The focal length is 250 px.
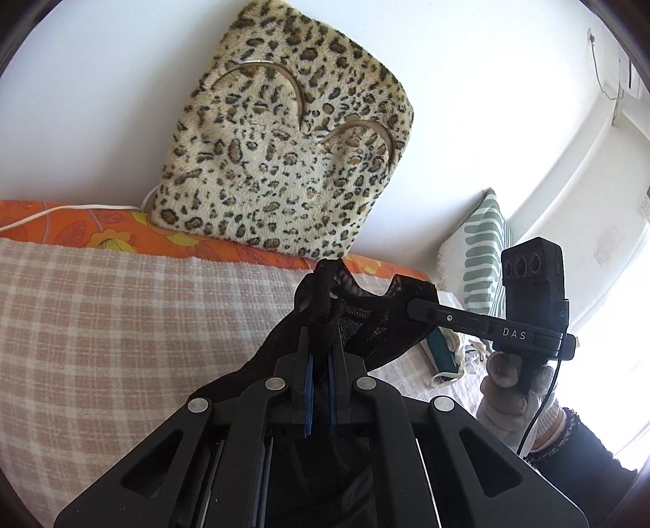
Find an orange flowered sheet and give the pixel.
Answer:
(102, 232)

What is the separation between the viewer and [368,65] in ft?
0.87

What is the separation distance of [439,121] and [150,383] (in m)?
0.65

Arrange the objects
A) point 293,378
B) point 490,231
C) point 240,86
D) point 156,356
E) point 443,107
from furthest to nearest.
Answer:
point 490,231
point 443,107
point 240,86
point 156,356
point 293,378

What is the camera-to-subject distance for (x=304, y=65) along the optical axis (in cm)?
24.1

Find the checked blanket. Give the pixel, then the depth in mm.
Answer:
(122, 325), 175 mm

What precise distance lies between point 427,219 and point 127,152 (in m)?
0.76

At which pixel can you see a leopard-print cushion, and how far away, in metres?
(284, 163), 0.323 metres

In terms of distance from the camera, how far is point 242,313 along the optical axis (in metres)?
0.28

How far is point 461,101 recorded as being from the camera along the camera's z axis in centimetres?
40.5

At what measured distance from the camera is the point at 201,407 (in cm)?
6.4

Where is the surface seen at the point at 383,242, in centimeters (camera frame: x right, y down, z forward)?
(17.8, -7.5, 68.6)

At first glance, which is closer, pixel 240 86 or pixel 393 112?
pixel 240 86

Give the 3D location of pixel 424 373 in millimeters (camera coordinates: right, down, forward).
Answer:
(188, 189, 395)

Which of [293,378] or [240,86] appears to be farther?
[240,86]

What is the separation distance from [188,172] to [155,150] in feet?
0.27

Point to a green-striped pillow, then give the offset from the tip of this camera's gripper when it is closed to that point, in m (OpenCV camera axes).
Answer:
(484, 248), offset (0.580, -0.109, 0.612)

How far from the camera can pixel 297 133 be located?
1.007 ft

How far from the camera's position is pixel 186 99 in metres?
0.24

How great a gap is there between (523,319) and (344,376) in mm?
210

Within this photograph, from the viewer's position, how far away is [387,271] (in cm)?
61.8
